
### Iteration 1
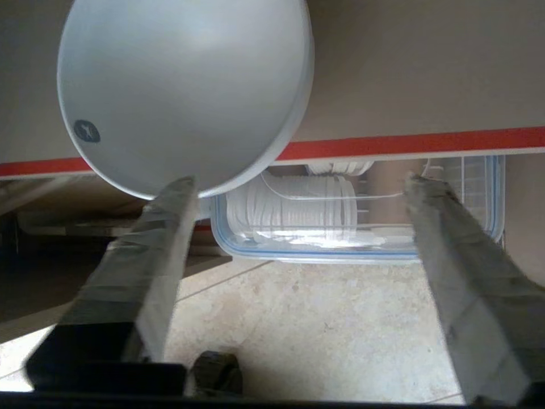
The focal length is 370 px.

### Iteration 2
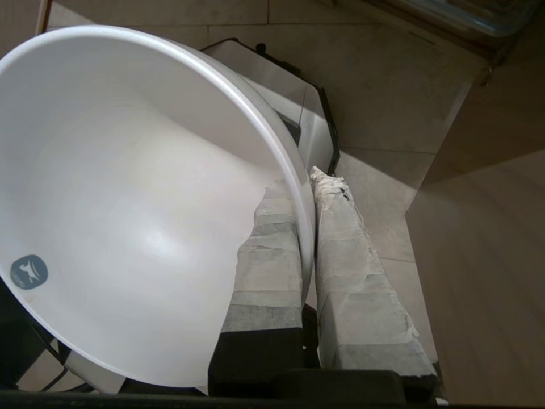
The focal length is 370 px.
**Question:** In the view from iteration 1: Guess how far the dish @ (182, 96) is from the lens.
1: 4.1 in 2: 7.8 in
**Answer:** 2

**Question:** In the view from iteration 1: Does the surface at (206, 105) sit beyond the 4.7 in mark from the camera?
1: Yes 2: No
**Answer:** 1

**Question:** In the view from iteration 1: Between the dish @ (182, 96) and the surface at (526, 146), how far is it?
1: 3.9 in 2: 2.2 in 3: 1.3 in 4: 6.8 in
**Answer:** 4

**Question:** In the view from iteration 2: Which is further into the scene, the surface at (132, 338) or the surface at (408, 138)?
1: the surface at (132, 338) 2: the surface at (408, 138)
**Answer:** 2

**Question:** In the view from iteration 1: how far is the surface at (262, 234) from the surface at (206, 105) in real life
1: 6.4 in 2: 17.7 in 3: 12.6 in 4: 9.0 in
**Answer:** 4

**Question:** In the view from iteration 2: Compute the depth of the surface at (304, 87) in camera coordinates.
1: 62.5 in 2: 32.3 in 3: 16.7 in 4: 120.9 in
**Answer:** 2

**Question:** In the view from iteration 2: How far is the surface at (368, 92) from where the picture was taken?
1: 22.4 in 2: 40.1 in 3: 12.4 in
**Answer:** 2

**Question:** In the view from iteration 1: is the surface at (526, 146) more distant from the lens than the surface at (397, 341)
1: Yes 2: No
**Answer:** 2

